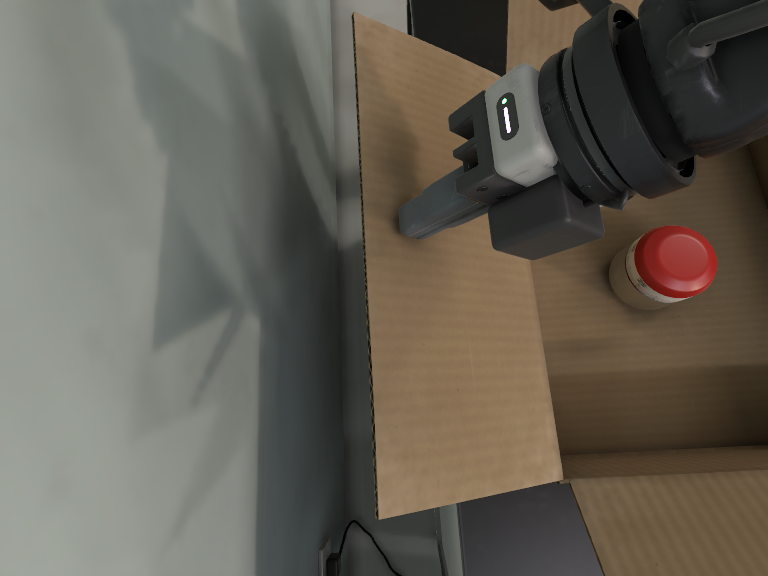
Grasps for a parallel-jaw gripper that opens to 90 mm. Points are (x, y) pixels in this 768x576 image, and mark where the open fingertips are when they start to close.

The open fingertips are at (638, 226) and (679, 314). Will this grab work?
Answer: Yes

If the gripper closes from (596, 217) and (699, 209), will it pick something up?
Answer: No

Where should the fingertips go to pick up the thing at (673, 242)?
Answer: [[628, 230], [689, 311]]

